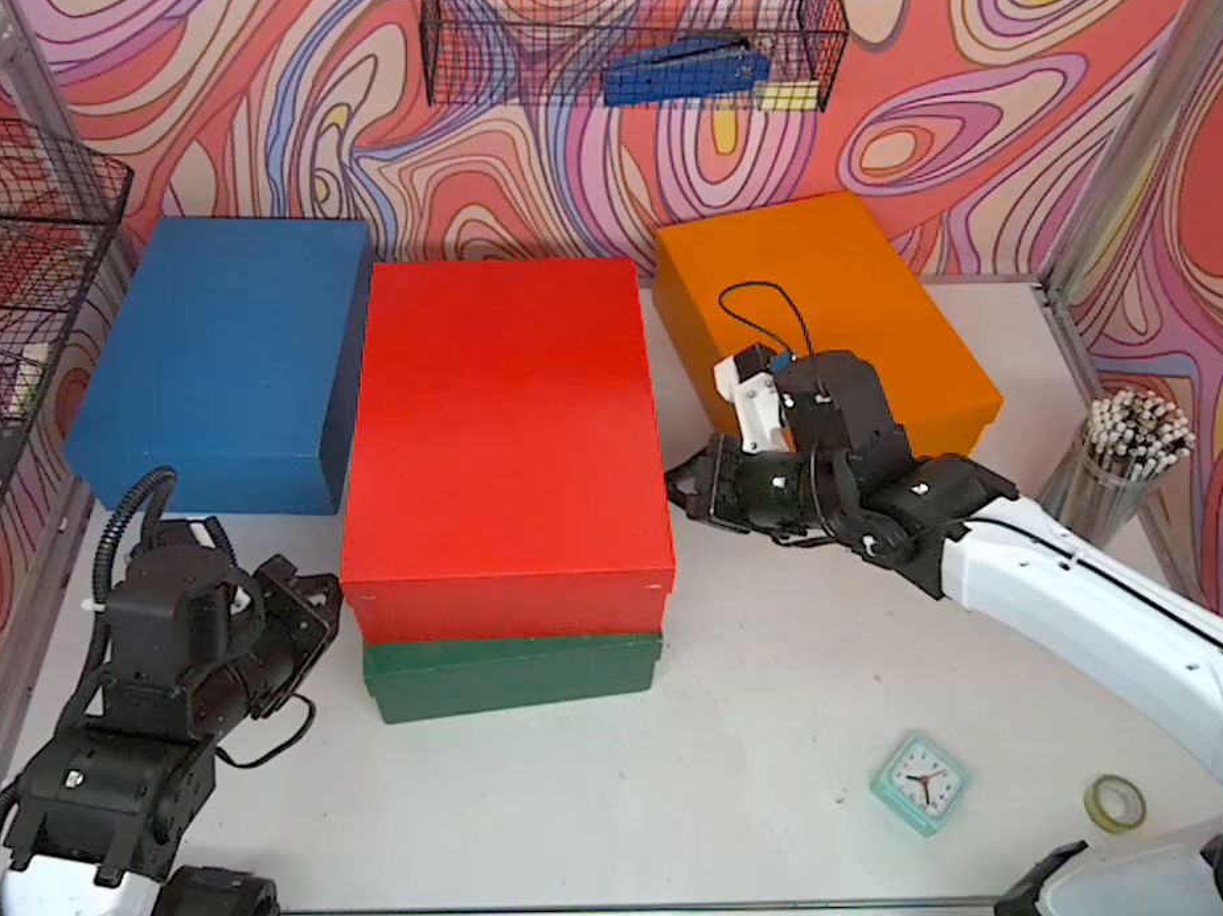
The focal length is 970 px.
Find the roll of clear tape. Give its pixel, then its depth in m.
(1116, 804), 0.836 m
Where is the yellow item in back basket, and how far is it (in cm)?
(776, 95), 85.7 cm
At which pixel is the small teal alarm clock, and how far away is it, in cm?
(915, 781), 82.4 cm
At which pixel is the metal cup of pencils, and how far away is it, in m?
(1131, 438), 0.855 m
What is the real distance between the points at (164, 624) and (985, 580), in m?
0.459
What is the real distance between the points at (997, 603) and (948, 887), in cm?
40.5
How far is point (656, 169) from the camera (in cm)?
114.9
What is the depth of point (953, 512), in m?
0.586
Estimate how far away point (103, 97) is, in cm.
104.9
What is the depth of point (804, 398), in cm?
64.0
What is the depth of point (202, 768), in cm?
53.3
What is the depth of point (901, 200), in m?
1.172
